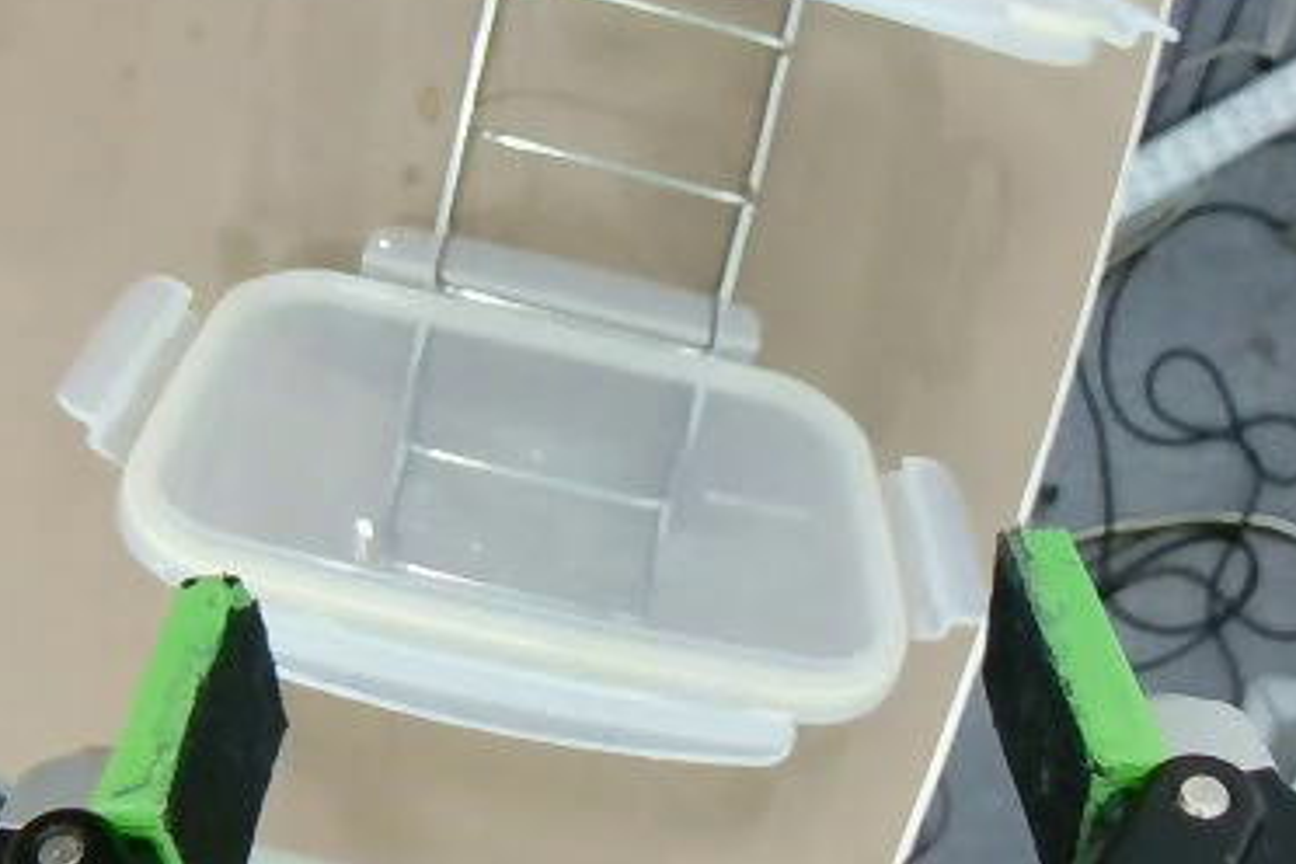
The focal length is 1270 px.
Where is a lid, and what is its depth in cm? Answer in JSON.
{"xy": [444, 475], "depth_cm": 30.2}
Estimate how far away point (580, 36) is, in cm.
38.1
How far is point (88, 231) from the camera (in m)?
0.386
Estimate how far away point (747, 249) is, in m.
0.398
